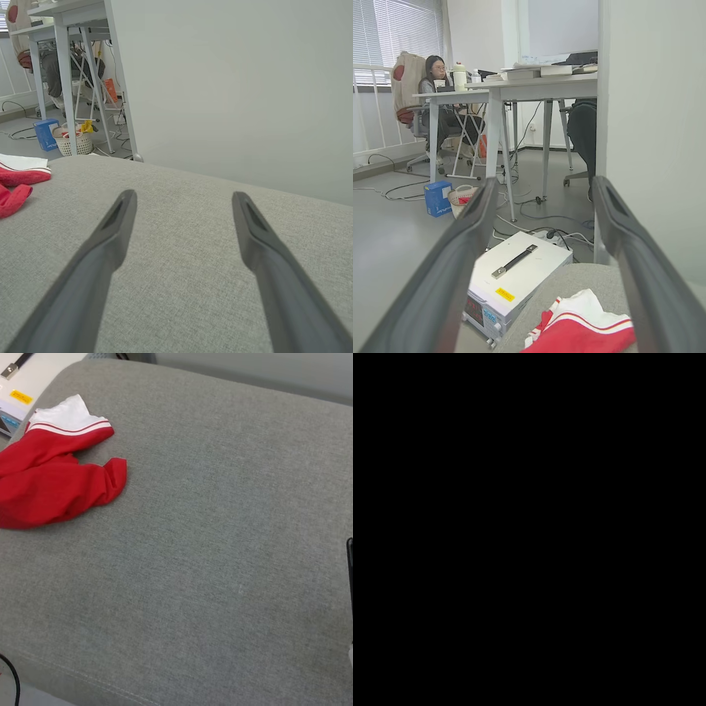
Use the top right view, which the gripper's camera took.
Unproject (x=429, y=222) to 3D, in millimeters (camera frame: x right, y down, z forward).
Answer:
(-622, 288, 1511)

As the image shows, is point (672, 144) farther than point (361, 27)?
No

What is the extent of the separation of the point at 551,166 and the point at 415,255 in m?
1.690

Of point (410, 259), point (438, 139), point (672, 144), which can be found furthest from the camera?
point (438, 139)

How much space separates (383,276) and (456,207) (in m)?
0.475

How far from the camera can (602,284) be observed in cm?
43.3

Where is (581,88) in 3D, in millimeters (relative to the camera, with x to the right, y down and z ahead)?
(168, -285, 753)

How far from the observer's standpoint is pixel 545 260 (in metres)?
0.820

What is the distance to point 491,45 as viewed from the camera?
2738 millimetres

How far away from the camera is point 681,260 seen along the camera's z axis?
2.038 ft

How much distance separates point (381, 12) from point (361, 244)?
234.2 cm

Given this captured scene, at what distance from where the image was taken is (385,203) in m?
1.870

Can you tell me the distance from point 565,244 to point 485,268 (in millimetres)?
429

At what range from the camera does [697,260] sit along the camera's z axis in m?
0.598

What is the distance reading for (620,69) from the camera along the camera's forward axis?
0.566 m

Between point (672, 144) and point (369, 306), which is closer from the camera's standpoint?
point (672, 144)

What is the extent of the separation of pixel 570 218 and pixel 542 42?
2141 mm

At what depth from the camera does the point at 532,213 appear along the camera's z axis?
1557 mm

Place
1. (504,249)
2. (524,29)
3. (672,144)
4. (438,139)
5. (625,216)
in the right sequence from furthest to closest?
1. (524,29)
2. (438,139)
3. (504,249)
4. (672,144)
5. (625,216)

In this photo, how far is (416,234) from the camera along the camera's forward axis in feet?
4.555

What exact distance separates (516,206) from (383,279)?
855 millimetres

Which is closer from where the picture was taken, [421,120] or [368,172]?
[421,120]

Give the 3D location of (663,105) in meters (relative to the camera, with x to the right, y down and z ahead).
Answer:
(0.313, -0.164, 0.540)
